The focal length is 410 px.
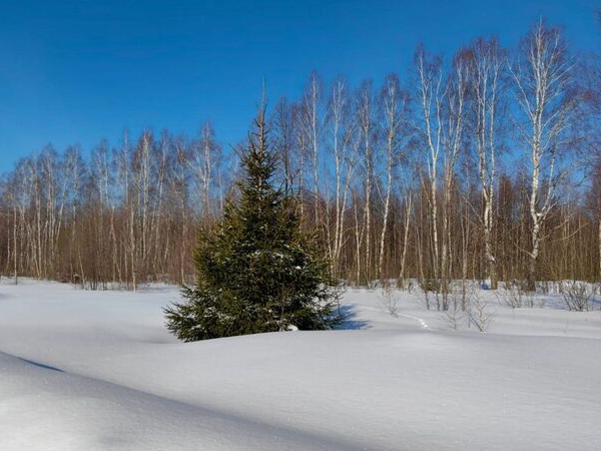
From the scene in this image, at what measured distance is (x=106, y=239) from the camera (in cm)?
2446

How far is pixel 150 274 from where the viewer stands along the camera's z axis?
997 inches

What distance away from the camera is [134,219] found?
2563 cm

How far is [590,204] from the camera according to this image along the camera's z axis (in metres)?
14.9

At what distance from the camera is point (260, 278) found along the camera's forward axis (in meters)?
6.40

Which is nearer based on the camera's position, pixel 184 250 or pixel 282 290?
pixel 282 290

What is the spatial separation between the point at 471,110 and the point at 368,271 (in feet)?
27.0

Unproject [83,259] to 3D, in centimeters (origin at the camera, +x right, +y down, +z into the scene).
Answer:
(-1147, 177, 2157)

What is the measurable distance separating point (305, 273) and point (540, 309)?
279 inches

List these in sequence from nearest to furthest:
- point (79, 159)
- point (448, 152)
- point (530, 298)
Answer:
point (530, 298) < point (448, 152) < point (79, 159)

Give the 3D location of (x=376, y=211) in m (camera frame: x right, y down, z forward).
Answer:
(5.29, -0.95, 28.83)

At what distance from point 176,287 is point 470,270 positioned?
45.1ft

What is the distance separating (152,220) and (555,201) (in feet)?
79.4

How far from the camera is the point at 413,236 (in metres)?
20.3

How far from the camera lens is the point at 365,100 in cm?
2010

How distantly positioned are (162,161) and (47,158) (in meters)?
11.5

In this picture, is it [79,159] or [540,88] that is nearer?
[540,88]

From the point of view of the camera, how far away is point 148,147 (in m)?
27.4

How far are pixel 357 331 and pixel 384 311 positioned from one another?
5.26m

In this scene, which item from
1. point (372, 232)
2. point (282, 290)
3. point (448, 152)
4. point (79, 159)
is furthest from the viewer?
point (79, 159)

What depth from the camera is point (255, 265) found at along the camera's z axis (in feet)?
20.9

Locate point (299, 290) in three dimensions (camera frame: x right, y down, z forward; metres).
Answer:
(-0.01, 1.05, 6.66)

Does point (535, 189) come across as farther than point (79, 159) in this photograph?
No
